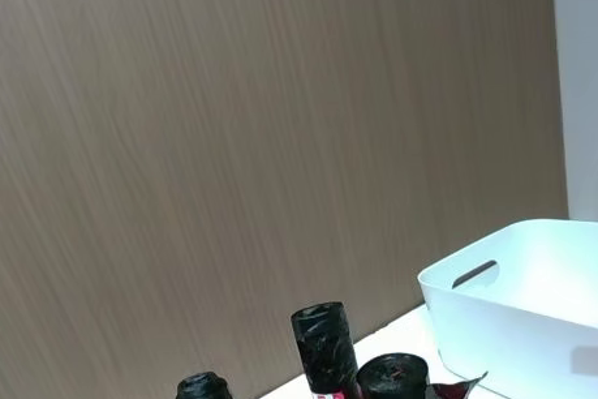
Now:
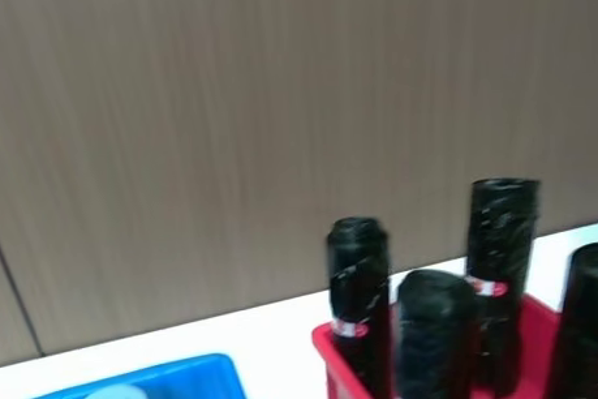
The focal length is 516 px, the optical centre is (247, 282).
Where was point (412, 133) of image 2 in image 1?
[252, 269]
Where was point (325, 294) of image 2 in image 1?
out of view
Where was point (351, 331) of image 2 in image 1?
out of view
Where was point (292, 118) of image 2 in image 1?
[142, 284]
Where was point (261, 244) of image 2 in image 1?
[144, 398]
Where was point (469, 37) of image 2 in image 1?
[274, 185]
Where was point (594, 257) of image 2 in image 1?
[374, 372]
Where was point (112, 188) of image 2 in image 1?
out of view
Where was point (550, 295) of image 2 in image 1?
hidden
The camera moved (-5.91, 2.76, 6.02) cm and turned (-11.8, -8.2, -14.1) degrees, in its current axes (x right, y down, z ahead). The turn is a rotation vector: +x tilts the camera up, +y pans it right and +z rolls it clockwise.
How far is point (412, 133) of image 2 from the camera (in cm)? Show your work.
In image 1: (252, 269)
Lens distortion: small
With the camera's turn undone = (252, 269) rotated by (11.8, 8.2, 14.1) degrees = (344, 172)
Disparity in x = 344 − 412 = -68 px
Pixels from centre = 344 − 247 = 97 px
Depth = (focal length × move right − pixels from centre × move ahead) / disparity = (516 × (-5.91) − 97 × 6.02) / (-68) = (-3049.56 − 583.94) / (-68) = -3633.5 / (-68) = 53.4 cm
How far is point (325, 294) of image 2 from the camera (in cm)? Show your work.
In image 1: out of view, so can't triangulate
Estimated depth ≈ 58.1 cm
